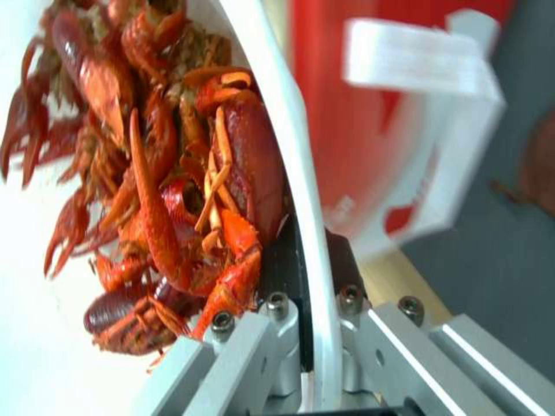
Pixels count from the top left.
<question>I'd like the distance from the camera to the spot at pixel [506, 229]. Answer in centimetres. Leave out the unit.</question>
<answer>33.2</answer>
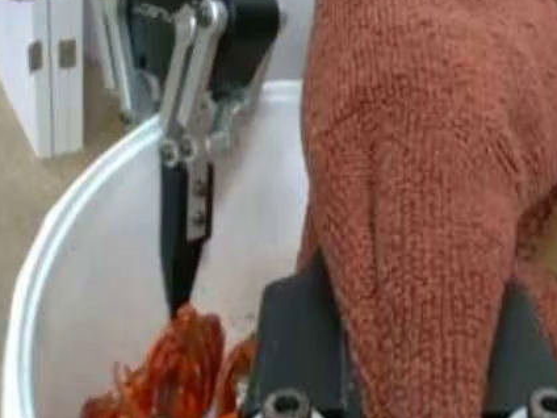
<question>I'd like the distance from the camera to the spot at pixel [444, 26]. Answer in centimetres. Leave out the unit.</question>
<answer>12.9</answer>
